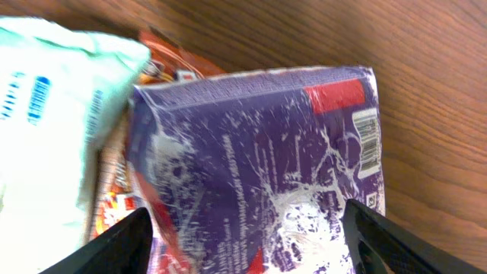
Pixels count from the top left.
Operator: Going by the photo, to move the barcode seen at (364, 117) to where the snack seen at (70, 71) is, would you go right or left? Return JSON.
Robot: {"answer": "left"}
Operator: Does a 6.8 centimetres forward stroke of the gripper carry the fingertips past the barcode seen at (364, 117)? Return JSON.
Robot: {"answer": true}
